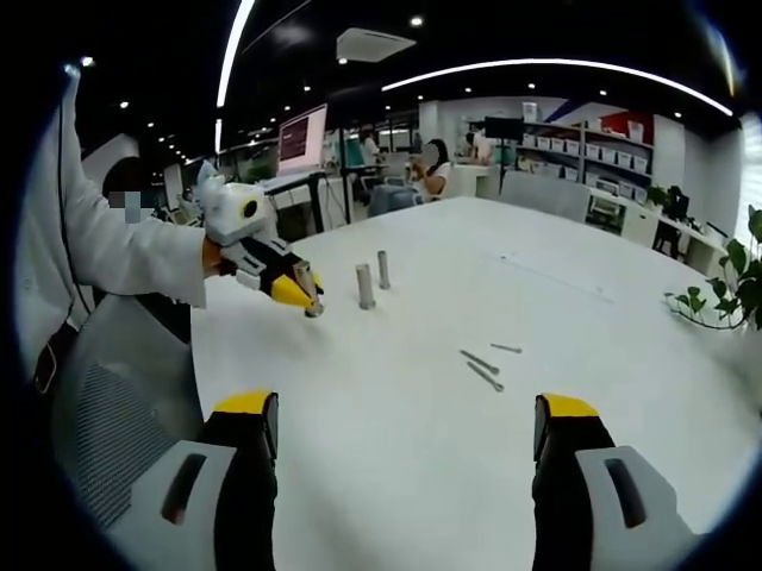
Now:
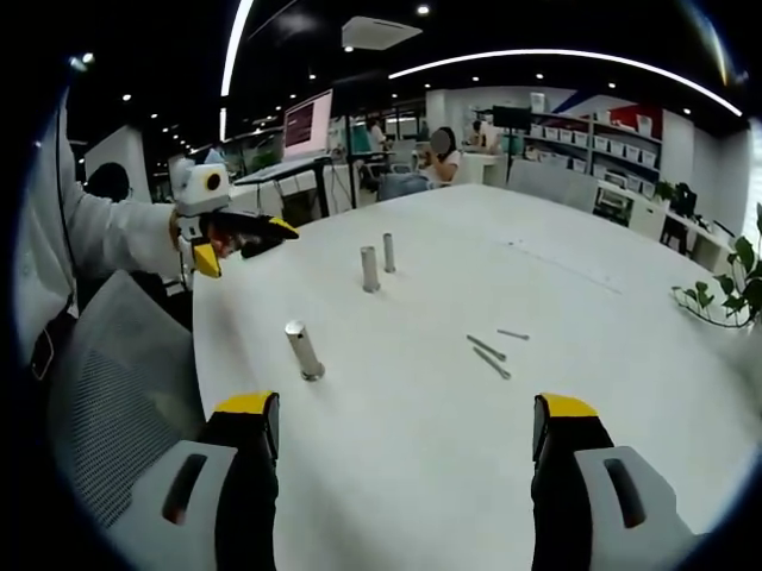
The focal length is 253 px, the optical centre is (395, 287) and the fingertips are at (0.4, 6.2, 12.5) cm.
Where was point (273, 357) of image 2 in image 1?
[271, 370]
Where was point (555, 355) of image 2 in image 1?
[547, 366]
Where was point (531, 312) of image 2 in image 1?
[523, 325]
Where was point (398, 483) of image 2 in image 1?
[395, 490]
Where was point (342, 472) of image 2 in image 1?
[340, 479]
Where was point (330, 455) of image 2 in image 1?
[328, 462]
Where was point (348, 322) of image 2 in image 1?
[344, 339]
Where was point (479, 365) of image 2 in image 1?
[472, 379]
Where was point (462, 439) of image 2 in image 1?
[457, 450]
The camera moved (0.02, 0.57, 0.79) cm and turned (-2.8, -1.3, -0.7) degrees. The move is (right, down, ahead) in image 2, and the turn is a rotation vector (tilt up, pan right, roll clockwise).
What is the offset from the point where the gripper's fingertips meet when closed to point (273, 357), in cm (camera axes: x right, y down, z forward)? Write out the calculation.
In image 1: (271, 370)
Lens distortion: too large to triangulate
Depth ≈ 26.1 cm
Right of the camera ≈ -14.2 cm
Down from the camera ≈ 8.1 cm
From the fingertips = (right, down, depth) − fingertips = (-14.2, 8.1, 26.1) − (0.4, 6.2, 12.5) = (-14.6, 1.9, 13.6) cm
Would the fingertips close on that exact spot? no
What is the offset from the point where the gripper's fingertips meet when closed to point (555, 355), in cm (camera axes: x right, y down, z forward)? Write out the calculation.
In image 1: (547, 366)
Lens distortion: too large to triangulate
Depth ≈ 23.8 cm
Right of the camera ≈ 18.2 cm
Down from the camera ≈ 7.7 cm
From the fingertips = (right, down, depth) − fingertips = (18.2, 7.7, 23.8) − (0.4, 6.2, 12.5) = (17.8, 1.5, 11.3) cm
Would the fingertips close on that exact spot? no
